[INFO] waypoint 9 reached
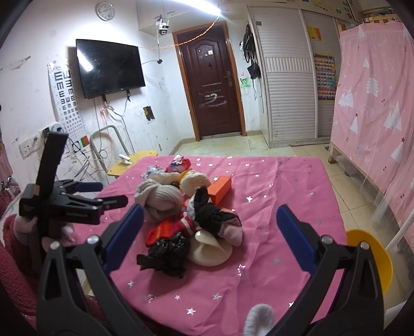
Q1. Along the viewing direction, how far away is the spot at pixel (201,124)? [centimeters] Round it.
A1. 275

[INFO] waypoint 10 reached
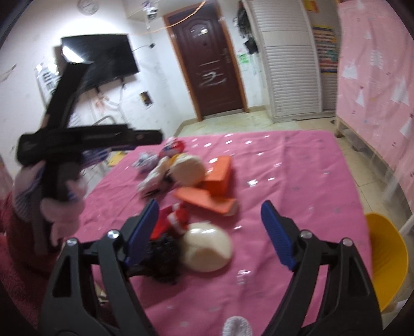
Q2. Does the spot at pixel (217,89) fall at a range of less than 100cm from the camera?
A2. No.

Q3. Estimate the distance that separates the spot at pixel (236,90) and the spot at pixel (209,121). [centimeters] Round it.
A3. 70

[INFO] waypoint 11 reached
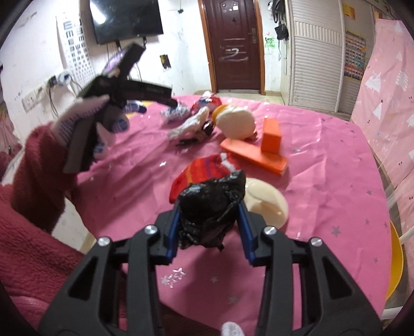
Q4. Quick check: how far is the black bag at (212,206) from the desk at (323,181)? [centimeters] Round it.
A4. 16

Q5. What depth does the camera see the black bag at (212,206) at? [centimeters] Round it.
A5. 10

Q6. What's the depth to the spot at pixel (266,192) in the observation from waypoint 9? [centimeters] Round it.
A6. 28

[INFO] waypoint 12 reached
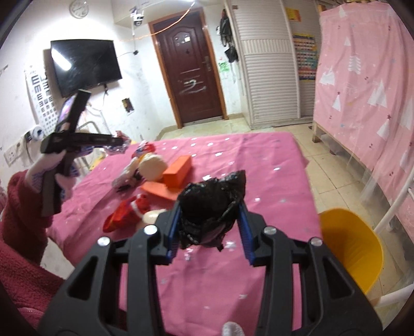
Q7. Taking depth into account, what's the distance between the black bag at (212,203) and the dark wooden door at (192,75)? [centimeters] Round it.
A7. 266

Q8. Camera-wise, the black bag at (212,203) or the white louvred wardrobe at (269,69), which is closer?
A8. black bag

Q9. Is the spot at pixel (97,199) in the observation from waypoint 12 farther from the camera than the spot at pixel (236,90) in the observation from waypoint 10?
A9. No.

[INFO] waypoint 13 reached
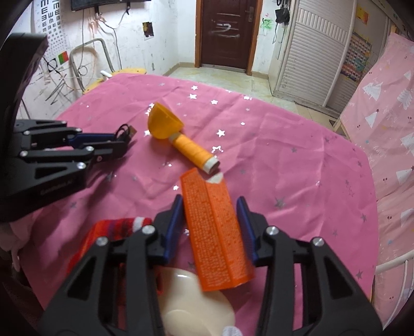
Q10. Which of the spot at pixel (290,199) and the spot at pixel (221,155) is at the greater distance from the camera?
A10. spot at pixel (221,155)

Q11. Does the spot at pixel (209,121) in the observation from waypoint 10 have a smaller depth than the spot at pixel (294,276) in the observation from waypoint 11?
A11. No.

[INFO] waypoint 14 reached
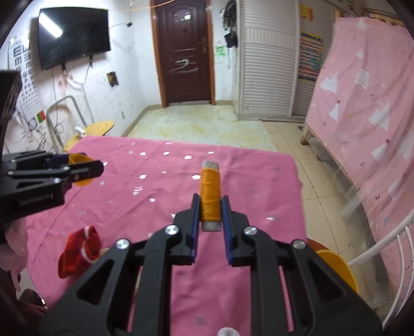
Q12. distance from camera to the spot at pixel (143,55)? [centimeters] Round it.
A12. 190

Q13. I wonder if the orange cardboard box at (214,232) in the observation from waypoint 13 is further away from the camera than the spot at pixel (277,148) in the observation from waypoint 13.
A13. No.

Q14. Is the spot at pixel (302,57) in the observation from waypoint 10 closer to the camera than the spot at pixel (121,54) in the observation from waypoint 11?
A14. No.

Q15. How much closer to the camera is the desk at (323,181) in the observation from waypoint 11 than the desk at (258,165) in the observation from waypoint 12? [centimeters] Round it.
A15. 11

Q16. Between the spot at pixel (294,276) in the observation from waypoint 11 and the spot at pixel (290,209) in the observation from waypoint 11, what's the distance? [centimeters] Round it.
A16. 7

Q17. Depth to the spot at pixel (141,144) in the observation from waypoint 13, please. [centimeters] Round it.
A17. 17

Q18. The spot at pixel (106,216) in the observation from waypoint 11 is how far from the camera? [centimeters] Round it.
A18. 17

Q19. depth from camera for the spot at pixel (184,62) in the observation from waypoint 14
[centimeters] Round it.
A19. 209

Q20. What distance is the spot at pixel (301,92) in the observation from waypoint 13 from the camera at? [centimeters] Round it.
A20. 161

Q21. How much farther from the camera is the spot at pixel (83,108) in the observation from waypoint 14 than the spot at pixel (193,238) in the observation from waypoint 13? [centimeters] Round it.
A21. 92

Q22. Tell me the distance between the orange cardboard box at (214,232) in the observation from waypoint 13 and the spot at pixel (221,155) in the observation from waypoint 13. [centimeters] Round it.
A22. 9

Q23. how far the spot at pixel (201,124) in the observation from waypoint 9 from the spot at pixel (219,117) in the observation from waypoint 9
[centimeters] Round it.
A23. 34

